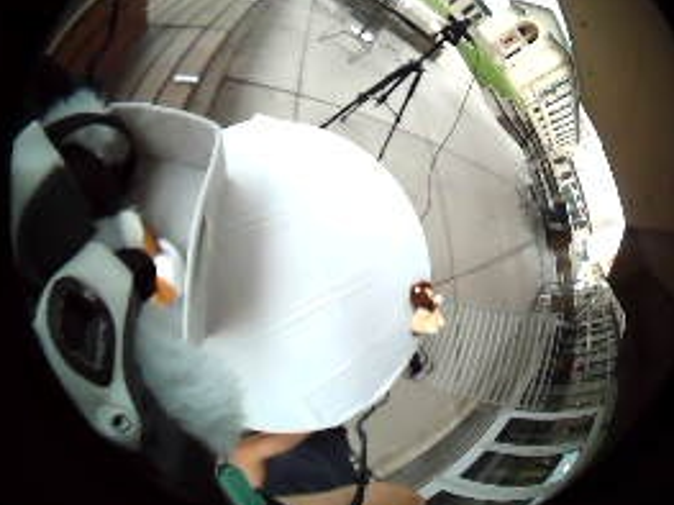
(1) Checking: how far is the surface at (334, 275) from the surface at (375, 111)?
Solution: 1.98 metres
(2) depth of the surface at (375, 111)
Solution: 1.66 metres
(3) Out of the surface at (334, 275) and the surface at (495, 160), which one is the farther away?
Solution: The surface at (495, 160)
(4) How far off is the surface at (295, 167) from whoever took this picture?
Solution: 0.46 metres
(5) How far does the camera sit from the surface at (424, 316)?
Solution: 0.53 metres
